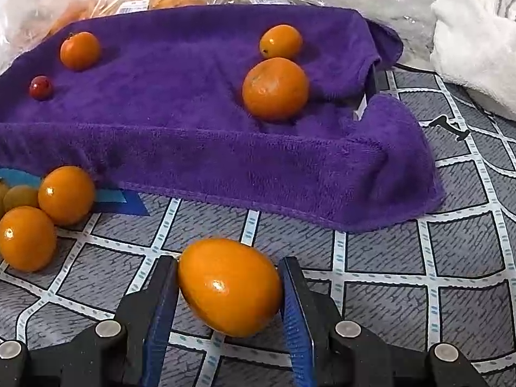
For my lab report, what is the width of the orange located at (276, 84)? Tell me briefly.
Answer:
Close to 40 mm.
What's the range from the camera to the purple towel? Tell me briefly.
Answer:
Depth: 235 mm.
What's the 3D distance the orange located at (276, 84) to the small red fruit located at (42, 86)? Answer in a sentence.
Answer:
The distance is about 216 mm.
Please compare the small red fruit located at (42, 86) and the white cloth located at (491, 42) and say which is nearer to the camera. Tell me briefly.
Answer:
Looks like the white cloth.
